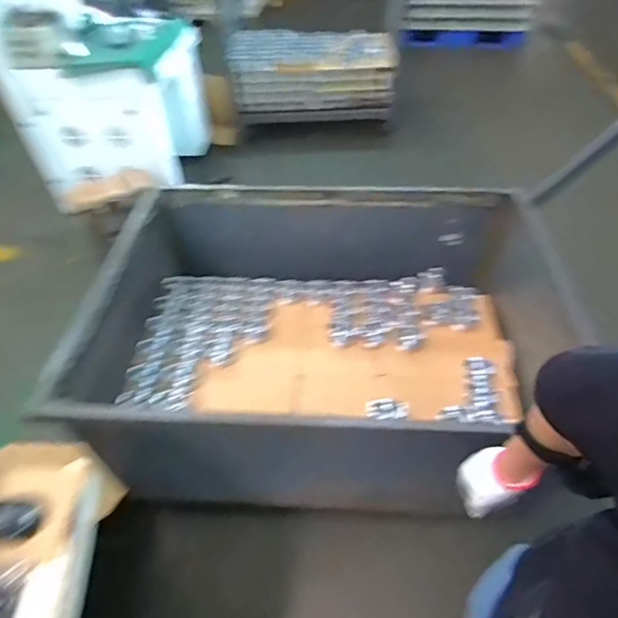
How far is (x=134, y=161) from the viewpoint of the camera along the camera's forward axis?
7.143ft

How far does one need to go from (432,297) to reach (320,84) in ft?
6.009

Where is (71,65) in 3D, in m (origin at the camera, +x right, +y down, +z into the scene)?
(-0.971, -0.996, 1.799)

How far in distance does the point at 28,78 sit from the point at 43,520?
194.3cm

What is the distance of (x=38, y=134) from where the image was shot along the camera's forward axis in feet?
6.636

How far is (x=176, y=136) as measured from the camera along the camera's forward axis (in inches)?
89.80

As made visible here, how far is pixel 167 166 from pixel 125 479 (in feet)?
5.297

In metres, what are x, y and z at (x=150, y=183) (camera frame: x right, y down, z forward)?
(-0.729, -0.575, 2.023)

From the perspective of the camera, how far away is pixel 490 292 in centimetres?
138.7

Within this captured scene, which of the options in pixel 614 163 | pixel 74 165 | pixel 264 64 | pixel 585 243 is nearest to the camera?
pixel 614 163

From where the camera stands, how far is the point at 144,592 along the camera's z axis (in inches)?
50.47

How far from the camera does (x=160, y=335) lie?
4.141 ft

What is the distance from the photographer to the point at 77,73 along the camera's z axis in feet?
6.216

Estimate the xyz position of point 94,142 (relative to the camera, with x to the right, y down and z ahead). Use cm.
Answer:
(-101.8, -79.2, 209.2)

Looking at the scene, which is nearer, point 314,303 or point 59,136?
point 314,303

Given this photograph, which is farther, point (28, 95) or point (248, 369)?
point (28, 95)

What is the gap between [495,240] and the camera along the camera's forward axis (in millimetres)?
1339

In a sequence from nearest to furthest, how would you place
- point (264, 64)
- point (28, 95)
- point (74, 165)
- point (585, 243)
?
point (585, 243), point (28, 95), point (74, 165), point (264, 64)

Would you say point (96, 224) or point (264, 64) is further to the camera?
point (264, 64)

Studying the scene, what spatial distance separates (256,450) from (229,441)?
70 mm

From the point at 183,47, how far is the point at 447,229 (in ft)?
6.185

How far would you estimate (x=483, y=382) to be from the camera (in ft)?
3.736

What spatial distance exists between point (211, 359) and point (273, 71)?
206.2 centimetres
